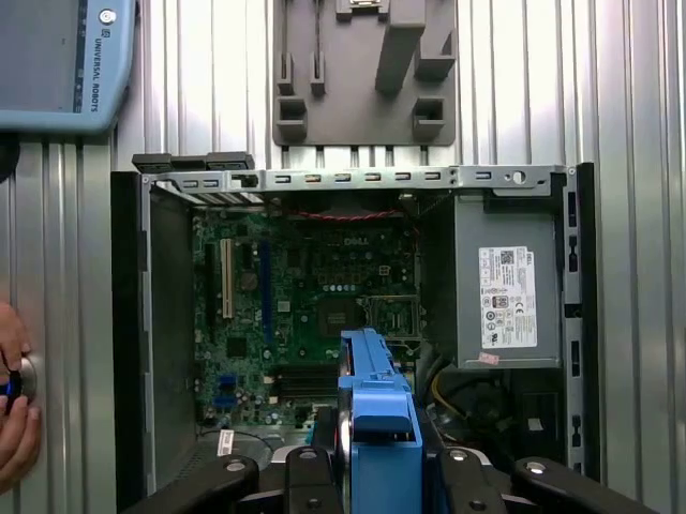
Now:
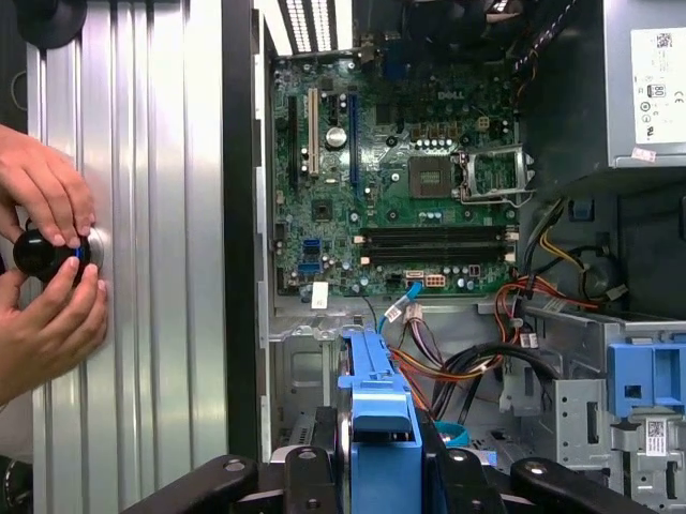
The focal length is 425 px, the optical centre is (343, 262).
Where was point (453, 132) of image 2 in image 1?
[357, 277]
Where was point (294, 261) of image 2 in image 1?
[212, 394]
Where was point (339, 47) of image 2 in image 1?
[250, 201]
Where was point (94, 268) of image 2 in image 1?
[24, 400]
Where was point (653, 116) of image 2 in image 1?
[497, 324]
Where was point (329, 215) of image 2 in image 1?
[244, 352]
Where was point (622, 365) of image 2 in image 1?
out of view
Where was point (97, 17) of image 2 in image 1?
[29, 158]
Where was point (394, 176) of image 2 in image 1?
[304, 317]
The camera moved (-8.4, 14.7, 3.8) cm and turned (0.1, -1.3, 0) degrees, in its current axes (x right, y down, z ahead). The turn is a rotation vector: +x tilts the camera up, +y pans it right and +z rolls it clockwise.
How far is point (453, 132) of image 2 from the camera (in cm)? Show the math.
Same point in image 1: (357, 277)
Lens distortion: small
With the camera's turn undone = (357, 277) rotated by (-0.1, 1.3, 0) degrees = (367, 278)
Disparity in y = 278 - 132 = 146 px
Pixels from centre = 278 - 262 = 16 px
Depth = (focal length * move down - pixels from centre * move ahead) / disparity = (425 * 14.7 - 16 * 3.8) / 146 = (6247.5 - 60.8) / 146 = 6186.7 / 146 = 42.4 cm
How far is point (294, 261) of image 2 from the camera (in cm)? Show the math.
Same point in image 1: (212, 394)
Lens distortion: small
With the camera's turn undone = (212, 394) rotated by (-0.1, 1.3, 0) degrees = (222, 394)
Disparity in y = 394 - 261 = 133 px
Pixels from centre = 394 - 262 = 132 px
Depth = (focal length * move down - pixels from centre * move ahead) / disparity = (425 * 14.7 - 132 * 3.8) / 133 = (6247.5 - 501.6) / 133 = 5745.9 / 133 = 43.2 cm
